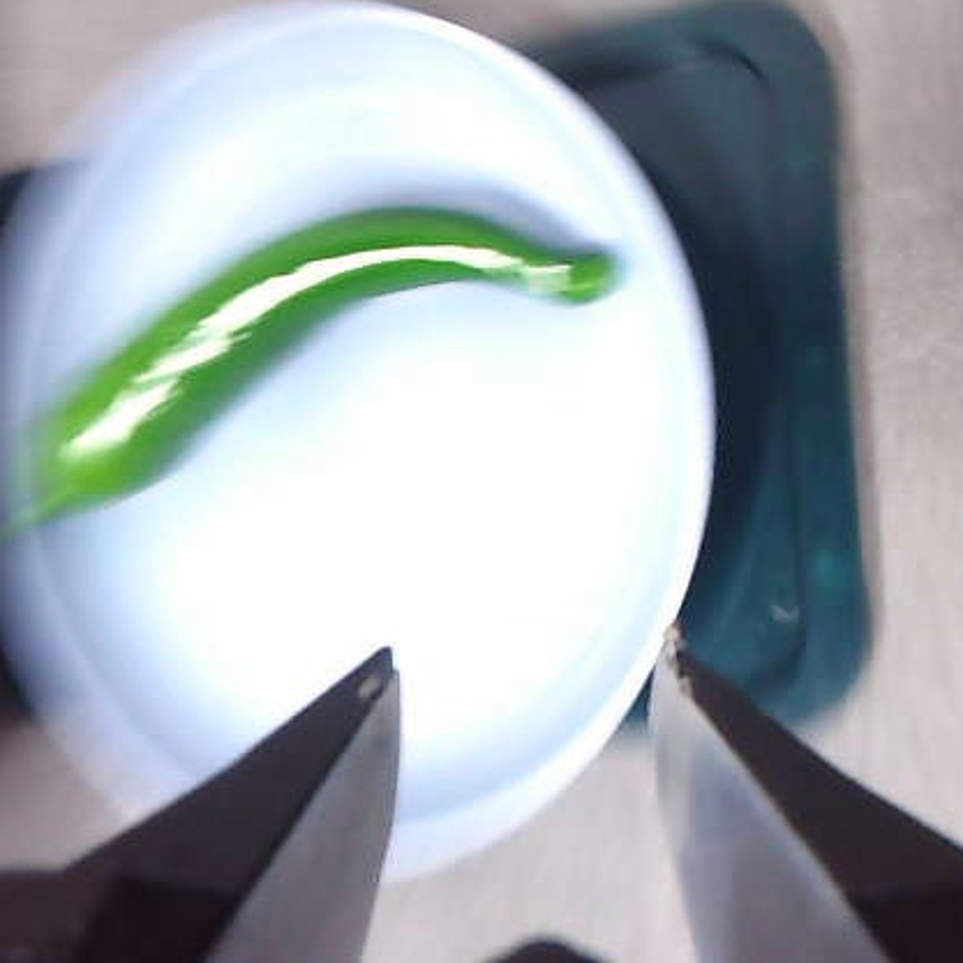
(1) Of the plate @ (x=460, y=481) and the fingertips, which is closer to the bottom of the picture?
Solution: the fingertips
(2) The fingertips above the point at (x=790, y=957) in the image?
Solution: yes
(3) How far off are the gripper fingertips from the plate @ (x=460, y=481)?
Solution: 133 mm
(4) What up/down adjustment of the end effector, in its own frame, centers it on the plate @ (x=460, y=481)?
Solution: 21 mm down
